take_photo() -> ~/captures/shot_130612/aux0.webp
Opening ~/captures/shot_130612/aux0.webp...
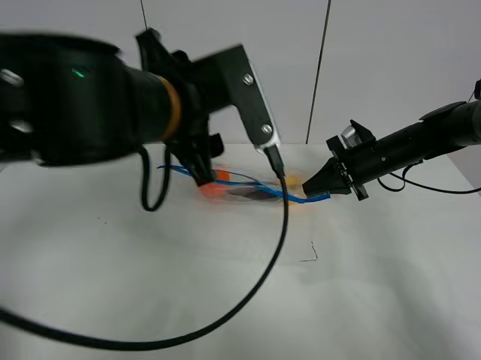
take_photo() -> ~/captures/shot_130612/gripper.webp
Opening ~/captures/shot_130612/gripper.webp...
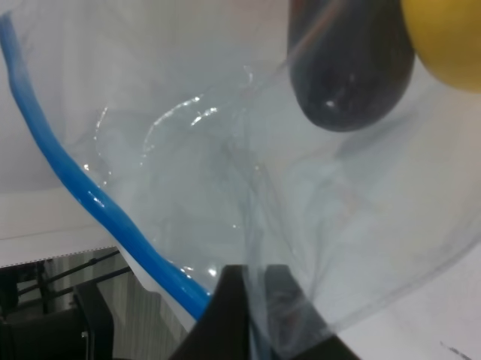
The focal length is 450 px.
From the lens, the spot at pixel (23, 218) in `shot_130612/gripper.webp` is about 1.3 m away.
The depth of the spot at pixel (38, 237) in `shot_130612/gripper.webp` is 1.4 m.
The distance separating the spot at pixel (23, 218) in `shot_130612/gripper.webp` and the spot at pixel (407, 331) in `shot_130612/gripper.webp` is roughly 1.3 m.
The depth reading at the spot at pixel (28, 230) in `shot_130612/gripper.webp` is 1.3 m.
